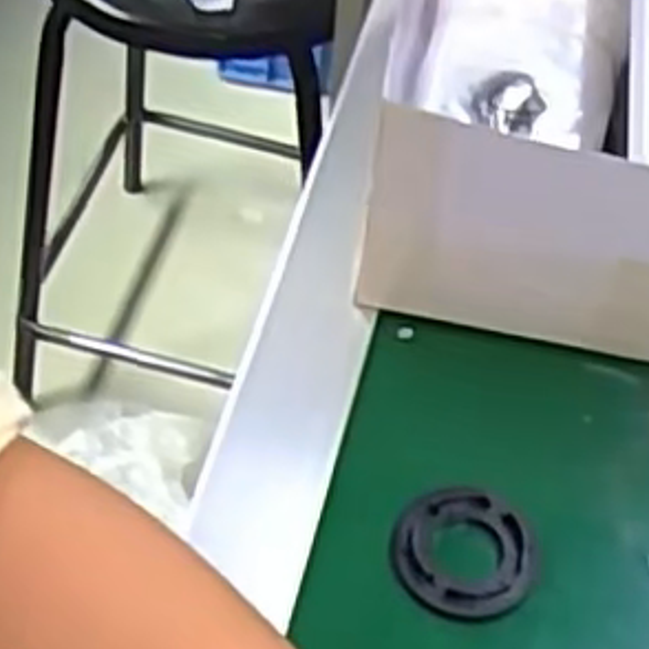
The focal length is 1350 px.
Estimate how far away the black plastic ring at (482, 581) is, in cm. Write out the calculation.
Endpoints: (388, 554), (536, 554)
Real size ≈ 4.5 cm
Size in the image = 536 - 388 = 148 px
Distance = focal length · real size / size in the image = 1350 · 4.5 / 148 = 41.0 cm
